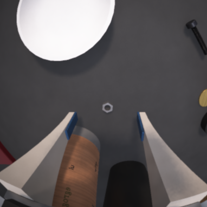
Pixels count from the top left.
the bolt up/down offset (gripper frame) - Up 2.9 in.
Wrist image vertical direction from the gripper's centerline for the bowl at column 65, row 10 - Up.
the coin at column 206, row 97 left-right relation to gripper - Right.
